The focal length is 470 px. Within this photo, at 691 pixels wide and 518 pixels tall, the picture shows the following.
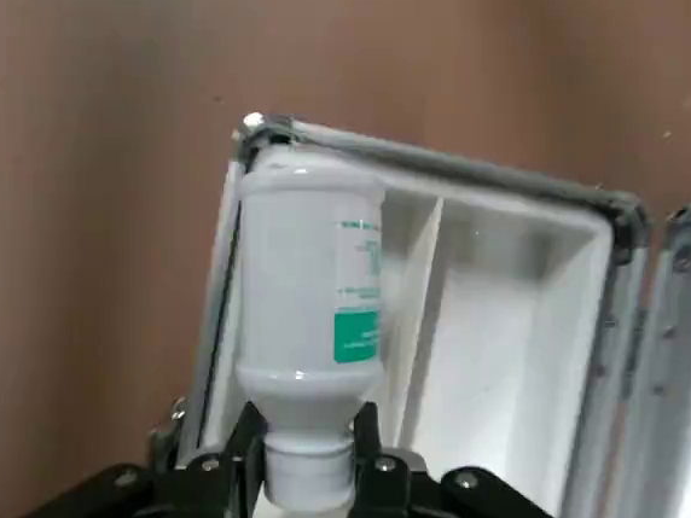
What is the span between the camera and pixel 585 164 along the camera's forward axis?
304 mm

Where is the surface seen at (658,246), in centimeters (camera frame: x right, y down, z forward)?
(11.7, -0.4, 17.6)

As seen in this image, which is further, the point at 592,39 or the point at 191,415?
the point at 592,39

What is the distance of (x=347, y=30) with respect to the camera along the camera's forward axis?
28.5cm

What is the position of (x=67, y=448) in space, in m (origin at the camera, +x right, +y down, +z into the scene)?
(-0.165, 0.112, 0.268)

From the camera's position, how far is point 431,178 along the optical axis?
176 mm

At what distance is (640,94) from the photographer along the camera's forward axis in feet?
1.01

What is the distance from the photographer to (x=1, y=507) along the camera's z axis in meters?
0.26

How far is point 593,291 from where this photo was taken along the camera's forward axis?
18.6 cm

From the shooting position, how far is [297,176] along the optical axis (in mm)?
130

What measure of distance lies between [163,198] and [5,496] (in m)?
0.20

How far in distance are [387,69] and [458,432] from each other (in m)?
0.21

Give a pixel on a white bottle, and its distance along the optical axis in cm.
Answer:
[307,327], 12.9 cm

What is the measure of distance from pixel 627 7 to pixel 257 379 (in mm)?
332

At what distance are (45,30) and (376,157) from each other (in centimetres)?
22.5

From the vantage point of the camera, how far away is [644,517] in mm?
175

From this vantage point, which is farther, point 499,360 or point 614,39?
point 614,39

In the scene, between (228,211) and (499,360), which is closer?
(228,211)
